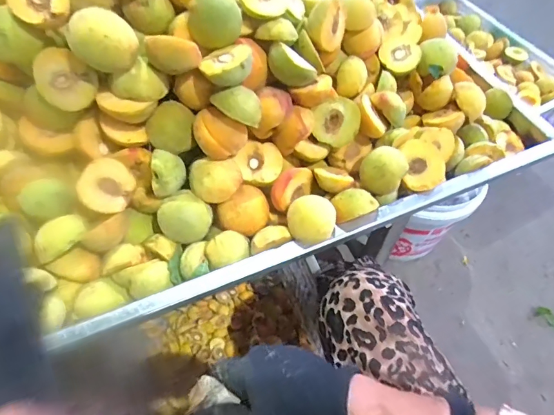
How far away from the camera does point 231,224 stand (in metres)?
0.490

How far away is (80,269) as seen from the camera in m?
0.467

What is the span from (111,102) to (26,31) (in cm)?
10.1

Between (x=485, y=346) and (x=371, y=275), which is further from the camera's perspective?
(x=485, y=346)

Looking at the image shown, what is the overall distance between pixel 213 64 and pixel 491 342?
2.699 feet

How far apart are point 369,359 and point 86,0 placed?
1.599ft

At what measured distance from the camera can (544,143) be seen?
0.613 m

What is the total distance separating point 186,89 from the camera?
46.8 centimetres

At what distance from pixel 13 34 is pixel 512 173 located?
105.0cm

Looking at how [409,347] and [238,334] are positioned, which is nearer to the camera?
[409,347]

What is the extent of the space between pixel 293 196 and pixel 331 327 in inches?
6.74

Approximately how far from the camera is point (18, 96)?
458 mm

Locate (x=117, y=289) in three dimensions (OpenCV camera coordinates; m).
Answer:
(-0.186, 0.096, 0.469)

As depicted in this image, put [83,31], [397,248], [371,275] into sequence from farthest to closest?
[397,248] → [371,275] → [83,31]

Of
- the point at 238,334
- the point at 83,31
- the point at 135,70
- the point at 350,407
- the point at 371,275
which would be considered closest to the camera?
the point at 350,407

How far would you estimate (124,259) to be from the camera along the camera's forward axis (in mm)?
459

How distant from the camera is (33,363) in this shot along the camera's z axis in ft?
0.891

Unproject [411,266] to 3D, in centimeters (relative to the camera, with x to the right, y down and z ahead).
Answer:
(32.7, 14.3, 95.4)

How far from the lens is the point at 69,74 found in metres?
0.425

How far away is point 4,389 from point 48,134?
1.051 ft

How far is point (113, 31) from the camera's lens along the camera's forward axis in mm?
391

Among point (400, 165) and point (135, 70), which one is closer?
point (135, 70)

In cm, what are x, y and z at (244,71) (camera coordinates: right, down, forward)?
(-3.6, -15.1, 44.0)
